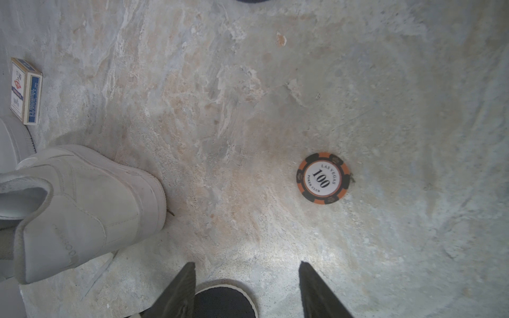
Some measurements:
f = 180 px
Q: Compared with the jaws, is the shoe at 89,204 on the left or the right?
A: Left, judging by the image.
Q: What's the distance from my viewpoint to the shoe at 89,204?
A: Roughly 16.1 centimetres.
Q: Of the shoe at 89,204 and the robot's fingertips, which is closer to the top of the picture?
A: The shoe at 89,204 is nearer the top of the picture than the robot's fingertips.
